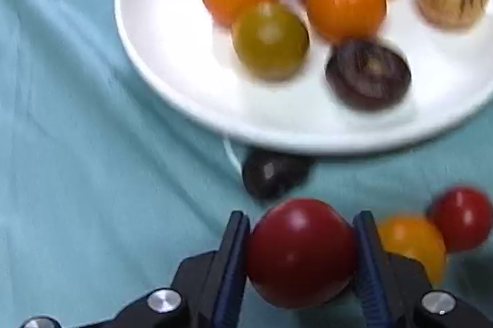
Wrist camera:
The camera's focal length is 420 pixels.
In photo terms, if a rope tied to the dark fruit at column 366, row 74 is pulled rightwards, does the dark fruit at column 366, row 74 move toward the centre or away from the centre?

away from the centre

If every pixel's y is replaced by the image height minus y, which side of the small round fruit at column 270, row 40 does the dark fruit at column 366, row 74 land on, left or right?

right

